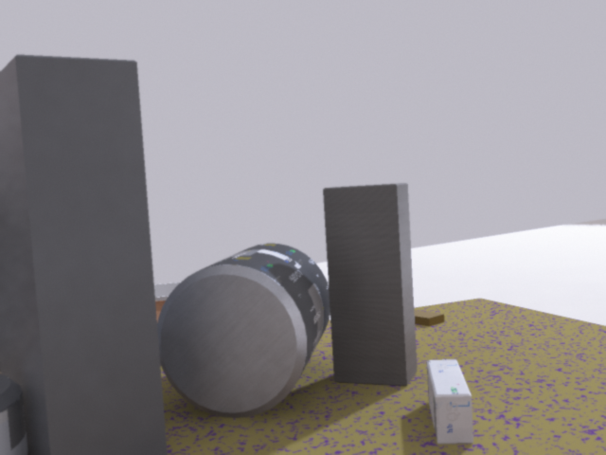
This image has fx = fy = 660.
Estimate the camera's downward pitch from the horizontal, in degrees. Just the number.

4

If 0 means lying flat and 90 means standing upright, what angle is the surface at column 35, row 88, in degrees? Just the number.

90

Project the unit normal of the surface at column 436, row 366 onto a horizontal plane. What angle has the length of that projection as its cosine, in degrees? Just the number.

90

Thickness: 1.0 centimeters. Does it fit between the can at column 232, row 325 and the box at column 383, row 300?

No.

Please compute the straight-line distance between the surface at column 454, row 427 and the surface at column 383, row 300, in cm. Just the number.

9.2

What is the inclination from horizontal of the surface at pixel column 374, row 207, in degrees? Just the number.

90

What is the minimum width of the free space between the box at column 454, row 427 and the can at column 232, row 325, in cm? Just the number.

5.6

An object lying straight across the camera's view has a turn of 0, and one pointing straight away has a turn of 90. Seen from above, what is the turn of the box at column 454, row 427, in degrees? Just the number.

83

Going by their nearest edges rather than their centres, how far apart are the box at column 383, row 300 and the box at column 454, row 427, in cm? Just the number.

2.6

